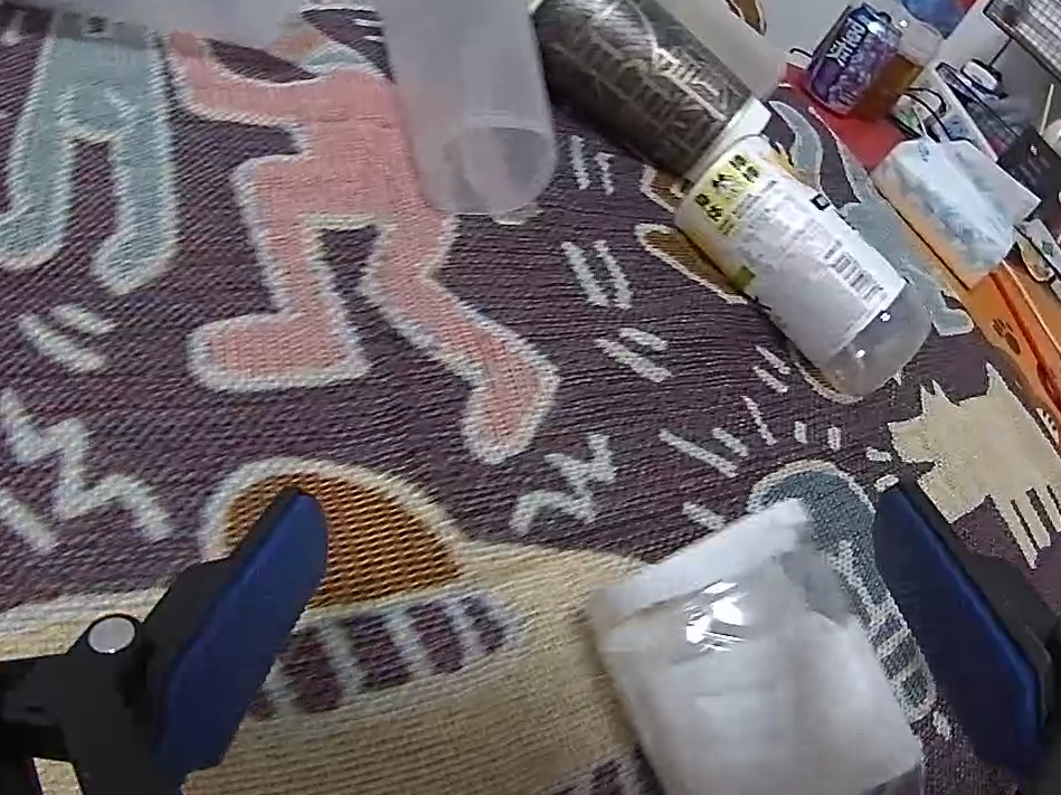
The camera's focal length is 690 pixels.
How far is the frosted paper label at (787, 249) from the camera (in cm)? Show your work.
Real size ~ 10.3 cm
Opposite edges: (710, 169), (864, 328)
Size in the image = sqrt((864 - 710)**2 + (328 - 169)**2) = 221 px
Distance = focal length * real size / size in the image = 690 * 10.3 / 221 = 32.2 cm
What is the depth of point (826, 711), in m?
0.148
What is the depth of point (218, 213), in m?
0.221
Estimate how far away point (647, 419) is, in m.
0.260
